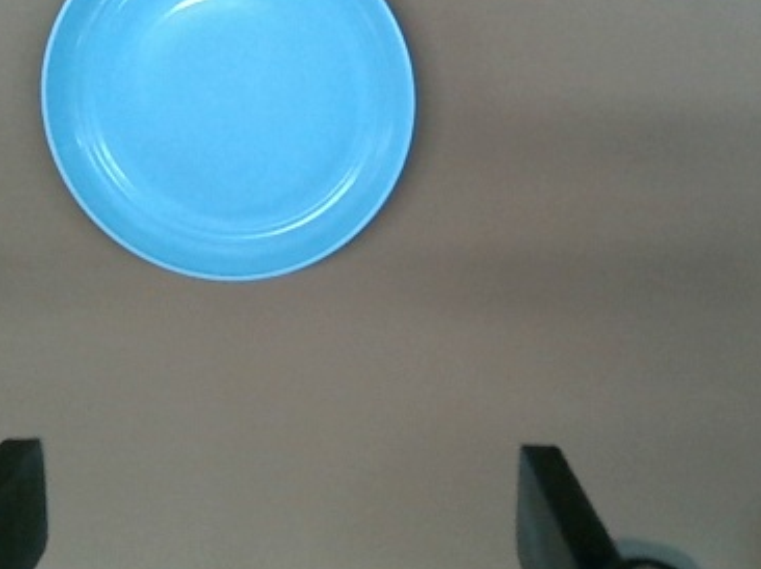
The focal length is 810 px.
the blue plate @ column 229, row 94 left-right relation to gripper: left
axial distance tip to the blue plate @ column 229, row 94 (centimeters): 29.5
